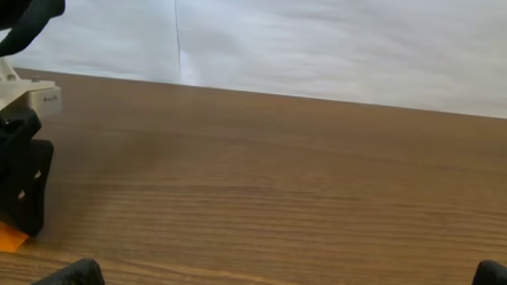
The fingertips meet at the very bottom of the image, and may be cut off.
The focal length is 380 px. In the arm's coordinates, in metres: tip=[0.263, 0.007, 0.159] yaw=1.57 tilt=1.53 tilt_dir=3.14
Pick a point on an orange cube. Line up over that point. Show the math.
Orange cube: at (0, 236)
Spot straight below the gripper: below the picture
Error right in the picture ≈ -0.231 m
Error up in the picture ≈ 0.161 m
Picture right, in the arm's axes = (cos(yaw), sin(yaw)) = (cos(1.57), sin(1.57)) = (0.001, 1.000)
Picture up, in the arm's axes = (-sin(yaw), cos(yaw)) = (-1.000, 0.001)
Move = error right × picture right + error up × picture up = -0.231 × (0.001, 1.000) + 0.161 × (-1.000, 0.001) = (-0.161, -0.231) m
Target = tip + move = (0.263, 0.007) + (-0.161, -0.231) = (0.102, -0.224) m
Distance to move = √((-0.161)² + (-0.231)²) = 0.282 m
Already lined up (within 0.02 m)? 0.282 ≥ 0.02, so no
